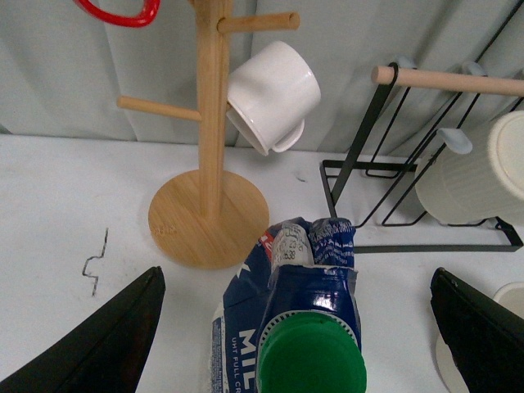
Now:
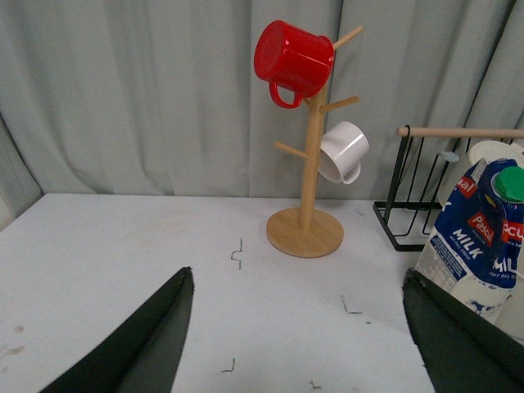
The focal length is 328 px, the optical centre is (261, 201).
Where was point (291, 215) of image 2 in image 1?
[194, 186]
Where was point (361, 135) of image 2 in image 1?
[306, 75]
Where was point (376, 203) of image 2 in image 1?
[325, 163]
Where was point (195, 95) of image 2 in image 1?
out of view
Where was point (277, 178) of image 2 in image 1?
[176, 120]
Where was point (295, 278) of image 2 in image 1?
[180, 313]
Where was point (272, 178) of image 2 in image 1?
[166, 119]
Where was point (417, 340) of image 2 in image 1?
on the gripper
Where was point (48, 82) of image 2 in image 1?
out of view
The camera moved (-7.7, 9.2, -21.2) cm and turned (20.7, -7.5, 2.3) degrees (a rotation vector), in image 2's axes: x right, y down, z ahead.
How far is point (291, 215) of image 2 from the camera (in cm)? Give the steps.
Match in image 1: (194, 186)
Lens distortion: small
Corrected for the turn = (194, 186) rotated by (-20.7, 7.5, -2.3) degrees = (238, 309)
Shift in y = 309 - 215 = 94 px
Pixels from centre = 309 - 201 = 108 px
Depth = (focal length · move down - pixels from centre · move ahead) / shift = (328 · 9.2 - 108 · (-21.2)) / 94 = (3017.6 - (-2289.6)) / 94 = 5307.2 / 94 = 56.5 cm
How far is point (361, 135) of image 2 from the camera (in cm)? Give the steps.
Match in image 1: (306, 75)
Lens distortion: small
Corrected for the turn = (306, 75) rotated by (-20.7, 7.5, -2.3) degrees = (344, 195)
Shift in y = 195 - 135 = 60 px
Pixels from centre = 195 - 201 = -6 px
Depth = (focal length · move down - pixels from centre · move ahead) / shift = (328 · 9.2 - (-6) · (-21.2)) / 60 = (3017.6 - 127.2) / 60 = 2890.4 / 60 = 48.2 cm
